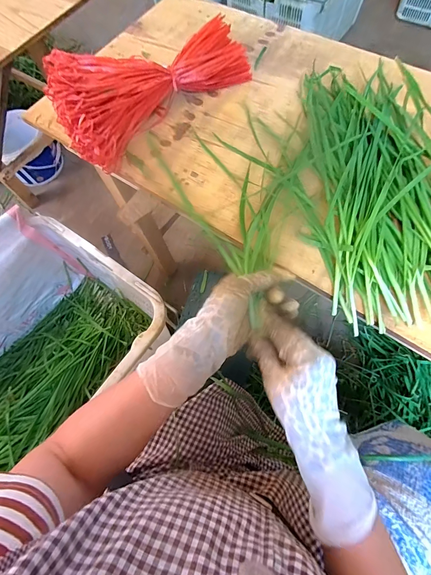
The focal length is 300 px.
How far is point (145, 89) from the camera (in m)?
0.45
